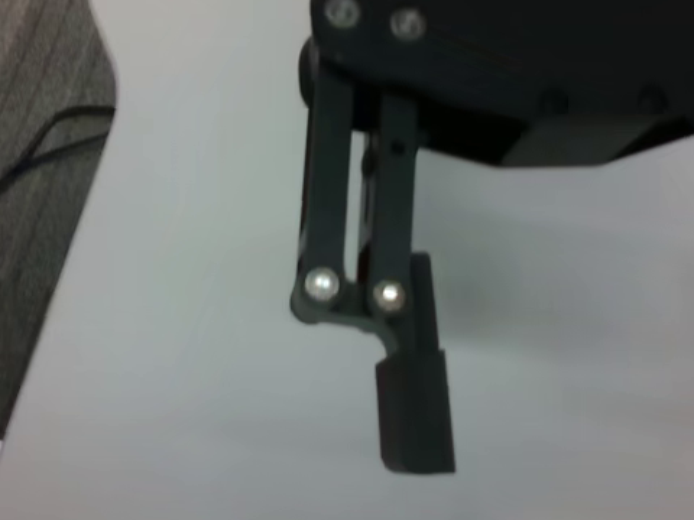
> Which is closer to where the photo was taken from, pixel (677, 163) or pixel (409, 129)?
Should be pixel (409, 129).
